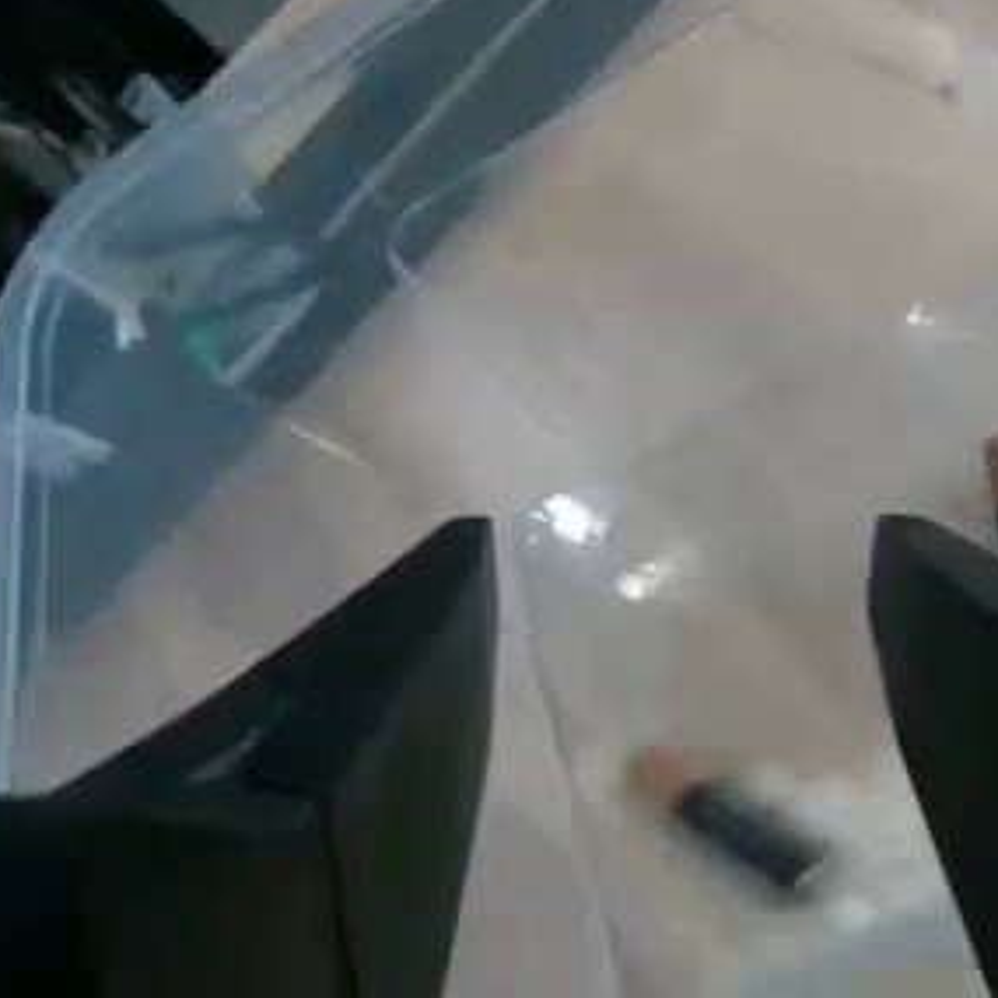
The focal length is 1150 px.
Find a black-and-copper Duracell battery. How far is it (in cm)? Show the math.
Position in the image: (684, 789)
Edges: (633, 756), (816, 878)
Span in the image = sqrt((816 - 633)^2 + (878 - 756)^2) = 220 px
Physical span ≈ 5.3 cm
Distance from the camera = focal length * physical span / span in the image = 1150 * 5.3 / 220 = 27.7 cm
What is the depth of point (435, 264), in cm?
40.0
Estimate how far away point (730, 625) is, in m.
0.289
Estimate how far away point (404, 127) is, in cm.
41.9
